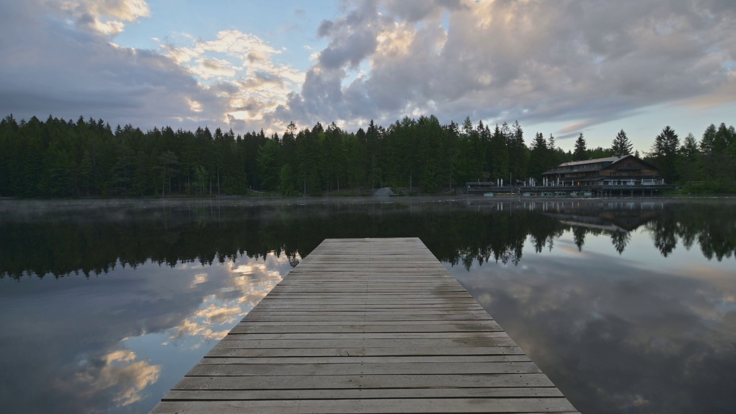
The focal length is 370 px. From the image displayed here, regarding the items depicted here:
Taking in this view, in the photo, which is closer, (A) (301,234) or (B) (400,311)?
(B) (400,311)

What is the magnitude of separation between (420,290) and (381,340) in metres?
2.53

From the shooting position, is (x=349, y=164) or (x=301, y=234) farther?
(x=349, y=164)

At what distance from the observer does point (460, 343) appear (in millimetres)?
4277

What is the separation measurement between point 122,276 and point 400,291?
9227 millimetres

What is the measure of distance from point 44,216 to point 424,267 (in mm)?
39776

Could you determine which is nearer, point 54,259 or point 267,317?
point 267,317

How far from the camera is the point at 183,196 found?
2921 inches

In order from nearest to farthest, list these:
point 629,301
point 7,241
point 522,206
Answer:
point 629,301
point 7,241
point 522,206

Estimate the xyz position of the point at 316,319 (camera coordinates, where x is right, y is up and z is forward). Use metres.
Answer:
(-0.72, -1.59, 5.13)

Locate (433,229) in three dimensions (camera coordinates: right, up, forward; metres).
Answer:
(3.74, -1.29, 20.73)

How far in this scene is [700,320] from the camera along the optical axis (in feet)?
22.8

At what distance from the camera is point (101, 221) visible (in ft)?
91.1

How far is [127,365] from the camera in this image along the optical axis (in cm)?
560

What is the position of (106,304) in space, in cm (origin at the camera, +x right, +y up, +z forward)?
(-611, -227, 852)

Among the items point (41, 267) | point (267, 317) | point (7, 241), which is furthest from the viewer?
point (7, 241)

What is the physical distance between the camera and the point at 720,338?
20.1 feet

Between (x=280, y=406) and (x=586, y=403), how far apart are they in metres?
3.76

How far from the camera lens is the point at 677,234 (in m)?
18.2

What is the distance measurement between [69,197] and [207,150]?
28001 millimetres

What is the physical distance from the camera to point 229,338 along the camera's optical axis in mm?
4516

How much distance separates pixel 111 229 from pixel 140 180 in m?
58.2

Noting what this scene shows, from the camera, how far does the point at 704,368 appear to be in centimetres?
513
